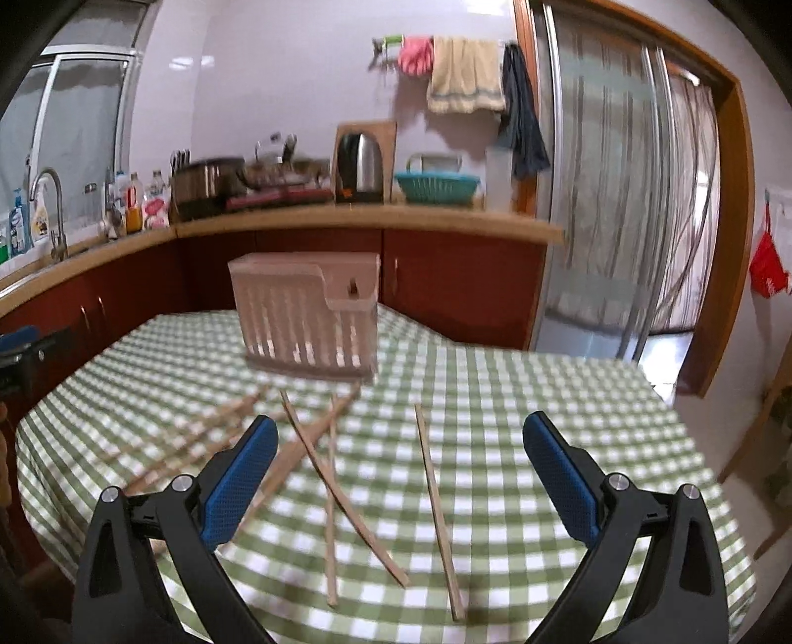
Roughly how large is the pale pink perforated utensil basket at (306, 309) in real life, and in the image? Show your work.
Actual size ≈ 15.7 cm
Edge pixels: (304, 252), (304, 375)
Apparent size = 375 - 252 = 123 px
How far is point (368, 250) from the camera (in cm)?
69.4
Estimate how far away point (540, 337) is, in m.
1.54
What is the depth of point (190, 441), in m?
0.26
